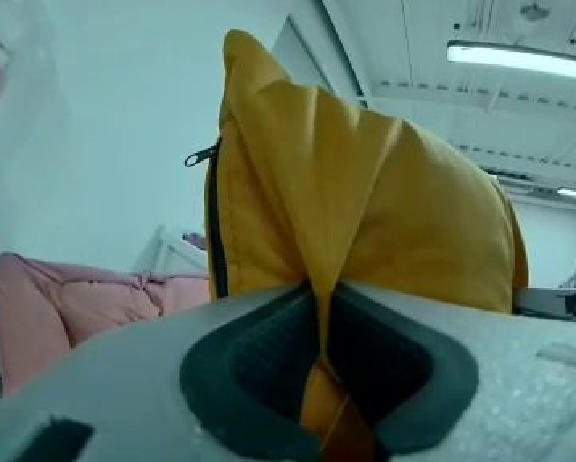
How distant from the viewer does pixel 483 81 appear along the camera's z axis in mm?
1727

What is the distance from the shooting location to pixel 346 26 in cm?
157.5

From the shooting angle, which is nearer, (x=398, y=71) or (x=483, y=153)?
(x=398, y=71)

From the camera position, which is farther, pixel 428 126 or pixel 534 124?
pixel 428 126

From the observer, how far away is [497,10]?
0.90 meters

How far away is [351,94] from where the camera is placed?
103.46 inches

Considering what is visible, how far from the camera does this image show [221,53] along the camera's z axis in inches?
40.74

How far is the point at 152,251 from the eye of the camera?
1.17m

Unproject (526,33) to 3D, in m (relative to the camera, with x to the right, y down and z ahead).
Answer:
(1.605, -1.214, 0.778)

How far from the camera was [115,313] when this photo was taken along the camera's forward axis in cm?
41.9

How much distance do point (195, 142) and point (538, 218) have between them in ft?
18.56

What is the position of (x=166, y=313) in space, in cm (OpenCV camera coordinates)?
(-25.9, 18.4, 51.8)

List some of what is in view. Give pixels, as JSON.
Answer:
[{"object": "pillow", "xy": [353, 214]}]

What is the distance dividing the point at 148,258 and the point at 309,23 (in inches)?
81.05

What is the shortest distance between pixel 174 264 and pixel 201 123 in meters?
0.70

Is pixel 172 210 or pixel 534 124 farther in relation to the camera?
pixel 534 124

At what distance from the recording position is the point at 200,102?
1.08 meters

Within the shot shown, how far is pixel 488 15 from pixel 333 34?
1.45 m
